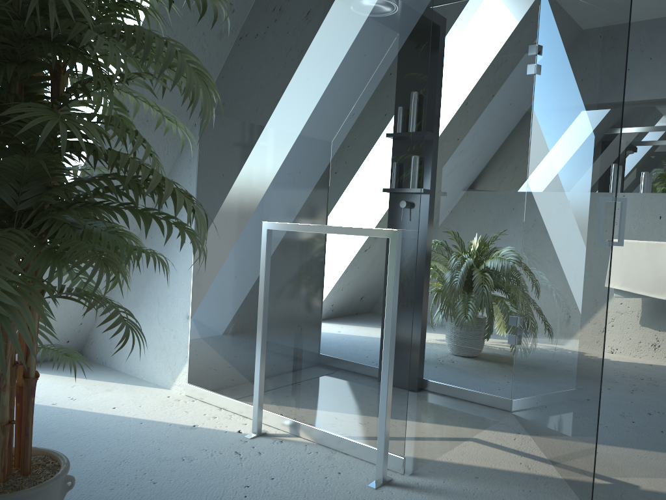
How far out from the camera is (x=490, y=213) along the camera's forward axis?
2.89 meters

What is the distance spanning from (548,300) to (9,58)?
6.65 ft

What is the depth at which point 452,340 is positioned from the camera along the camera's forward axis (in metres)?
3.02

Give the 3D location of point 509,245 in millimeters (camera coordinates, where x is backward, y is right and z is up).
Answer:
(-2829, 866, 21)

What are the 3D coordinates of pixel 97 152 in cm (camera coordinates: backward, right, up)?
(-122, -50, 21)

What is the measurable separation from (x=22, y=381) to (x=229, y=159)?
145cm

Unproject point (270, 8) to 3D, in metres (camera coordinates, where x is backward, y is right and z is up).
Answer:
(-2.44, -0.26, 1.02)

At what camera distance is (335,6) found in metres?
2.22

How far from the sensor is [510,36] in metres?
2.83

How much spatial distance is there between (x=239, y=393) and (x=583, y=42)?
199 centimetres

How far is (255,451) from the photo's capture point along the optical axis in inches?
85.3

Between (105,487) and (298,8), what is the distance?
74.6 inches

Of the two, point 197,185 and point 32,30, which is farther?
point 197,185

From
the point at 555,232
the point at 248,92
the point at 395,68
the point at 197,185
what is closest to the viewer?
the point at 395,68

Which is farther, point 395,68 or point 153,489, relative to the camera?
point 395,68

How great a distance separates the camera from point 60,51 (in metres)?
1.23

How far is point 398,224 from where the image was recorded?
2047mm

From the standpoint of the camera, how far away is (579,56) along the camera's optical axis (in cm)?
217

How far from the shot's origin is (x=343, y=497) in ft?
6.04

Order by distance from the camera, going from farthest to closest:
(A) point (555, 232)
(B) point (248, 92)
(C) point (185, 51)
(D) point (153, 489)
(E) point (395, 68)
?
(B) point (248, 92)
(A) point (555, 232)
(E) point (395, 68)
(D) point (153, 489)
(C) point (185, 51)

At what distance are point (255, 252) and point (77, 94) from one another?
134 centimetres

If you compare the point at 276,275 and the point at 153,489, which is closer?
the point at 153,489

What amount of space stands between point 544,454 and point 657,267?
2.36 metres
